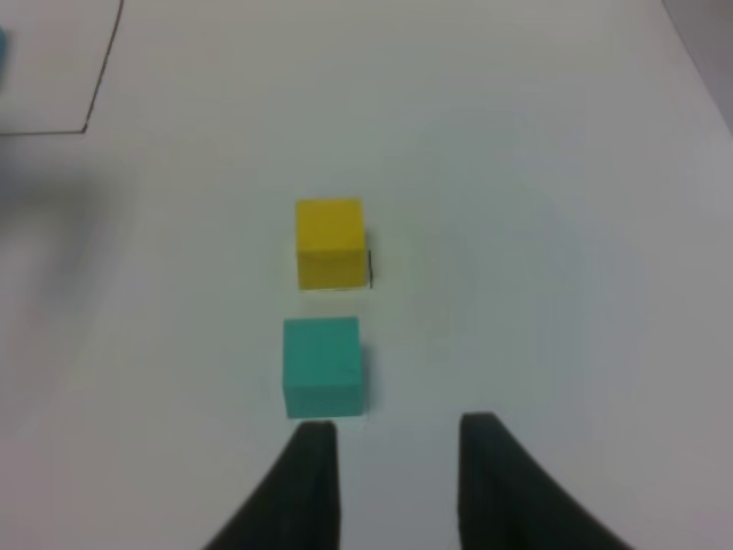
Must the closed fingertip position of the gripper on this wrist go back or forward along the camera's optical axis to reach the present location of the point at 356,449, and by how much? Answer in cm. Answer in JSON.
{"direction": "forward", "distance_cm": 24.7}

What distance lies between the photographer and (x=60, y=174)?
1.571 feet

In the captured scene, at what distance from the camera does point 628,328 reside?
1.384ft

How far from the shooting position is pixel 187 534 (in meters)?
0.337

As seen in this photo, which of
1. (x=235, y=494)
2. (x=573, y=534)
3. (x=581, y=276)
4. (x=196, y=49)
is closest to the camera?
(x=573, y=534)

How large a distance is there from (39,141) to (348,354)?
295 millimetres

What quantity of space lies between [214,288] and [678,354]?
0.913 ft

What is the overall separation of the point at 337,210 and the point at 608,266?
0.587 feet

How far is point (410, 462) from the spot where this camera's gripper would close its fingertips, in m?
0.254

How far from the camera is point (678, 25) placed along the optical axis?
61.3 cm

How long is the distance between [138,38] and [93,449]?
14.22 inches

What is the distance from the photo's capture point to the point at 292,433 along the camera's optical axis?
371 mm

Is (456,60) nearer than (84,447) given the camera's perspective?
No

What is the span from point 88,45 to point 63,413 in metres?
0.332

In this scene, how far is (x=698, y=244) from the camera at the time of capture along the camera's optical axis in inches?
18.28

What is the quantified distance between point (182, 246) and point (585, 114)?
0.320 metres

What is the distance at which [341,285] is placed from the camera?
429mm

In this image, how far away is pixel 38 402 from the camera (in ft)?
1.231

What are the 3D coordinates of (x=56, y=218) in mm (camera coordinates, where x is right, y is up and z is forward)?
(-202, 37, 455)

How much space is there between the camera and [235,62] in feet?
1.852

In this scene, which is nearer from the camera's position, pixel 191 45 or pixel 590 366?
pixel 590 366

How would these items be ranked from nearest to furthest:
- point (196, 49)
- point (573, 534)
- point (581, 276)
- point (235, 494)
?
1. point (573, 534)
2. point (235, 494)
3. point (581, 276)
4. point (196, 49)

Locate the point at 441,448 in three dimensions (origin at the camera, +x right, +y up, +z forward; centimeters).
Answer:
(3.8, -9.1, 36.9)

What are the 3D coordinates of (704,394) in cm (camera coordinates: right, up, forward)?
(18.9, -6.7, 39.6)

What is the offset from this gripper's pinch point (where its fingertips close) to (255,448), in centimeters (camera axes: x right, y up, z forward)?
(-6.1, -6.0, 24.5)

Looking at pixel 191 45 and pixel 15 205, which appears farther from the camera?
pixel 191 45

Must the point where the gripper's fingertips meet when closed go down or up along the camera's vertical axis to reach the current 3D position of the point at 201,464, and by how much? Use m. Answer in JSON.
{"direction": "down", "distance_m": 0.066}
